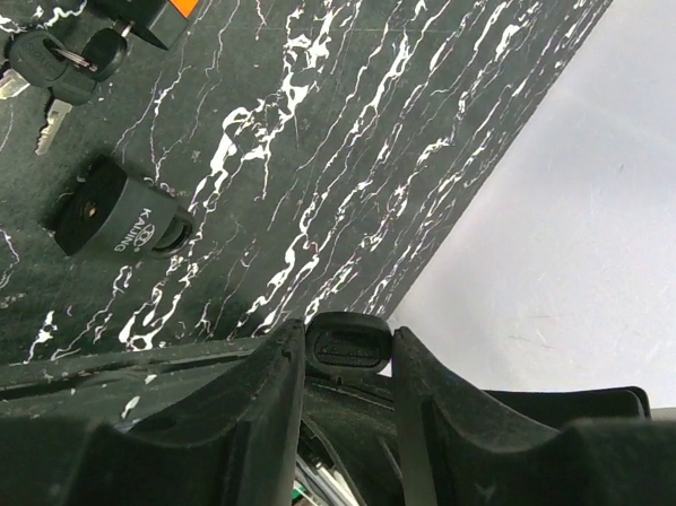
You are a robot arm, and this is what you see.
to get centred horizontally in the frame, the black padlock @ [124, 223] needs to go right.
For the grey key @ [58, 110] versus the black padlock in the camera frame, the vertical direction is up.
The gripper backs away from the grey key by moving to the right.
